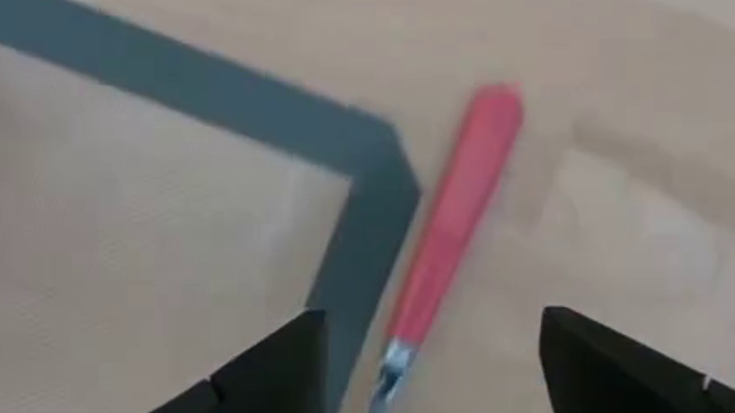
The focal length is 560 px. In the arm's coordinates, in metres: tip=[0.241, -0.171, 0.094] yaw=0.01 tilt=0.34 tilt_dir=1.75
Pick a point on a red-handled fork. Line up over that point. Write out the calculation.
Red-handled fork: pixel (429, 266)
Where the gripper would land: (423, 278)
Error right in the image ≈ 0.002 m
Error up in the image ≈ 0.004 m
Image right, in the arm's axes = (cos(yaw), sin(yaw)) = (cos(0.01), sin(0.01)) = (1.000, 0.010)
Image up, in the arm's axes = (-sin(yaw), cos(yaw)) = (-0.010, 1.000)
Move = error right · image right + error up · image up = 0.002 · (1.000, 0.010) + 0.004 · (-0.010, 1.000) = (0.002, 0.004) m
New position = tip + move = (0.241, -0.171) + (0.002, 0.004) = (0.243, -0.167) m
Distance to move = √(0.002² + 0.004²) = 0.004 m
Lined up already (within 0.02 m)? 0.004 < 0.02, so yes
